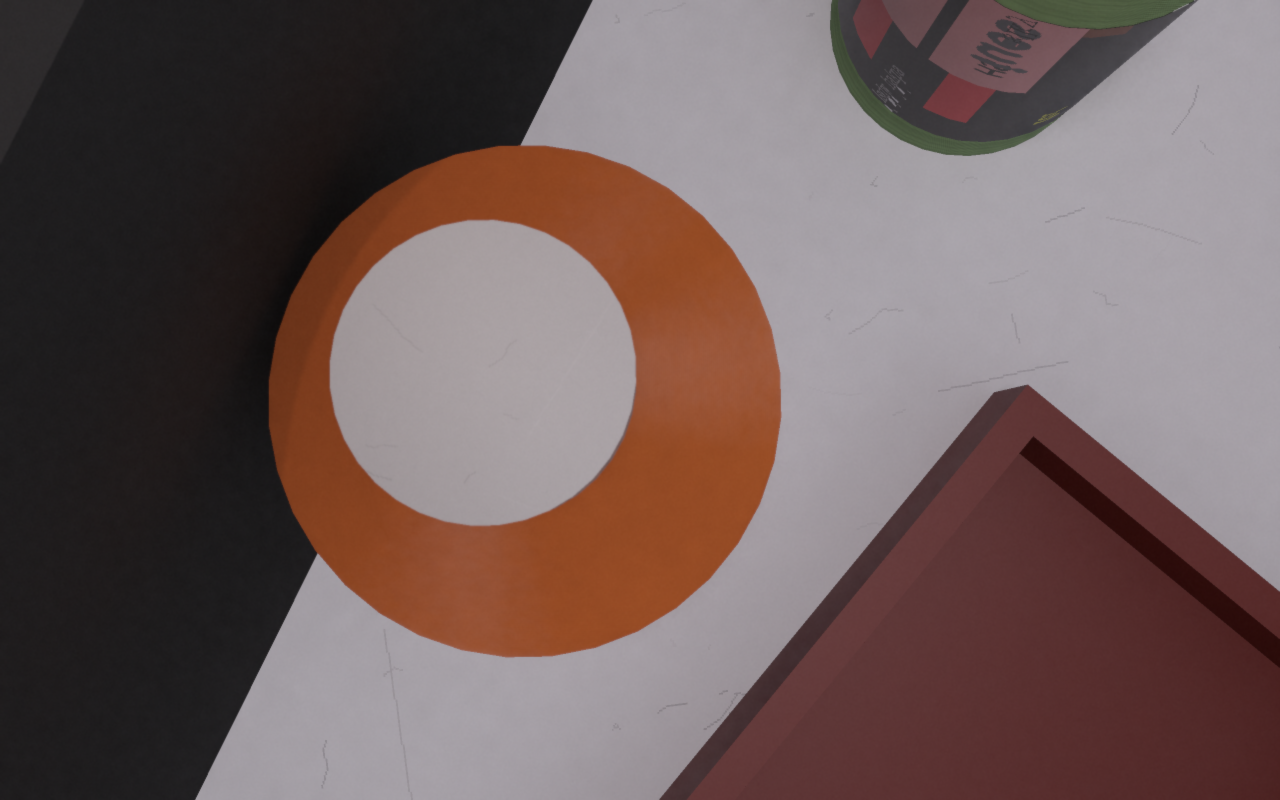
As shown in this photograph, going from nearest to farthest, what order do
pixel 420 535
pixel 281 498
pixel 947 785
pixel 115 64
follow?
pixel 115 64
pixel 420 535
pixel 281 498
pixel 947 785

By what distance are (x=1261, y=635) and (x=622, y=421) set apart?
0.212m

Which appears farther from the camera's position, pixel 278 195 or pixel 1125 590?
pixel 1125 590

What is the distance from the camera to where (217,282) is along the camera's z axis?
0.187 m

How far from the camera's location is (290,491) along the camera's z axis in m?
0.209

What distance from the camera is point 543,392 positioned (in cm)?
15.5

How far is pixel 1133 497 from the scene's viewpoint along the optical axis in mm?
310

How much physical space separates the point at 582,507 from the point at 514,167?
1.98 inches

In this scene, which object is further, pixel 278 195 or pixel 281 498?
pixel 281 498

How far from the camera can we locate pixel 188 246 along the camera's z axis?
0.171m

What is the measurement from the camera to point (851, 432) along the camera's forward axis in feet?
1.118

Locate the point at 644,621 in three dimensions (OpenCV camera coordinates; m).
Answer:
(0.001, 0.029, 0.209)

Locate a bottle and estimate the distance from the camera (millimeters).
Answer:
(524, 401), 155 millimeters

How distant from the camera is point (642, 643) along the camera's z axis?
1.112 feet

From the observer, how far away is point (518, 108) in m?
0.321

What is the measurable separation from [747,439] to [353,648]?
16.2 centimetres

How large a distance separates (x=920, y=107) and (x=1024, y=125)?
2.1 centimetres

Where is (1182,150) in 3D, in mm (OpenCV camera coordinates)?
(118, -54, 344)
